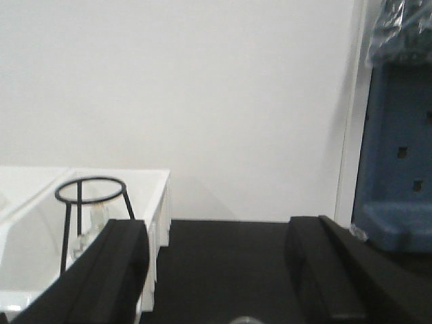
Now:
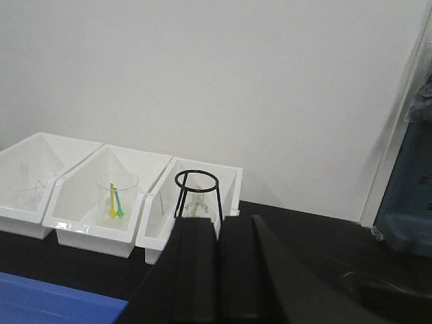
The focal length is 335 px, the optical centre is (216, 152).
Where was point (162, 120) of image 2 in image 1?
[55, 125]
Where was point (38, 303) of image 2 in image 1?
out of view
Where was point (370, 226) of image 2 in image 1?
[348, 225]
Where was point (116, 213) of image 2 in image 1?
out of view
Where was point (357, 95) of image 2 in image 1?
[300, 55]
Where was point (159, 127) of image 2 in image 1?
[53, 135]
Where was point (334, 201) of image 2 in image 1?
[297, 200]
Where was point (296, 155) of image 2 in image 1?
[239, 146]
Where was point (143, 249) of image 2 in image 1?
hidden
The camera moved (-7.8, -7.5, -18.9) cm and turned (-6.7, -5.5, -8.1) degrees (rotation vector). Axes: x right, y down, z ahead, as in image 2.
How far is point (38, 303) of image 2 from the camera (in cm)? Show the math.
Match in image 1: out of view, so can't triangulate
Depth ≈ 46.7 cm
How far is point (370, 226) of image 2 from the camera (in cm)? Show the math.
Match in image 1: (348, 225)
Lens distortion: small
With the camera's turn undone = (348, 225) rotated by (6.7, 5.5, 8.1) degrees = (374, 207)
Shift in y = 207 − 226 = -19 px
Pixels from centre = 207 − 152 = 55 px
Depth = (focal length × move down − pixels from centre × move ahead) ÷ shift = (335 × (-7.5) − 55 × (-18.9)) ÷ (-19) = (-2512.5 − (-1039.5)) ÷ (-19) = -1473 ÷ (-19) = 77.5 cm
